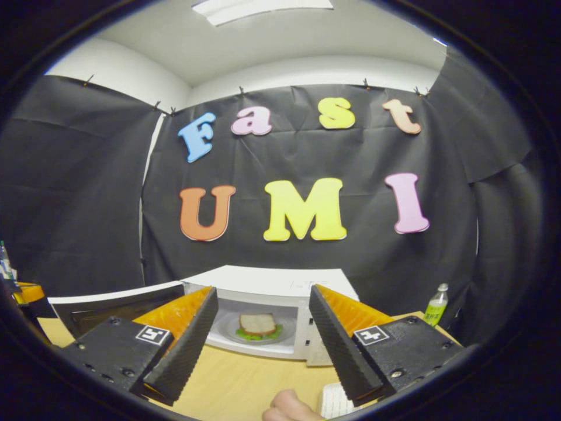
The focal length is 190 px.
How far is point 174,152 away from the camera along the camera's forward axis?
954 millimetres

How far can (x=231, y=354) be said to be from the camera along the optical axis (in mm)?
357

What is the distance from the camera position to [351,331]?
0.077 meters

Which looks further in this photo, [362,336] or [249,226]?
[249,226]

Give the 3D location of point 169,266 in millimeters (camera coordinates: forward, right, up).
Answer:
(834, -588, -342)

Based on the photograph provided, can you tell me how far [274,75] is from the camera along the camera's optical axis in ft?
4.800

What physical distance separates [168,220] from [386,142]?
4.027 feet

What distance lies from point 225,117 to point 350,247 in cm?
103.0

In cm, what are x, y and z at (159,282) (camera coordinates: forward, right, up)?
(83.0, -67.2, -46.5)

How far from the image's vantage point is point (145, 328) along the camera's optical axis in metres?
0.057

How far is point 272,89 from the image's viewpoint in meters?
0.939

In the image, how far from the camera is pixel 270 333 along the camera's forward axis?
1.445 feet

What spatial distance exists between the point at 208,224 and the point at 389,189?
87.4cm

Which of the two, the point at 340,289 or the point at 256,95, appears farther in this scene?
the point at 256,95

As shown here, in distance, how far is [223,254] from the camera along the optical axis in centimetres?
82.8

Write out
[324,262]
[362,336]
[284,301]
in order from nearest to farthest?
[362,336]
[284,301]
[324,262]

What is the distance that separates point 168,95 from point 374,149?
2.095m

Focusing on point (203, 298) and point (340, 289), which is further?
point (340, 289)

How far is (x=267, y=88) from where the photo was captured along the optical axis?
3.127 feet

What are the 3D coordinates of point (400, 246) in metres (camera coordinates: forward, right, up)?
(0.696, 0.537, -0.173)

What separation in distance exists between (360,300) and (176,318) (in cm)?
82.3

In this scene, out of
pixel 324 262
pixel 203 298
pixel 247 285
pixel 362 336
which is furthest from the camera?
pixel 324 262

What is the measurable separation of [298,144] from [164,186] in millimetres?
785
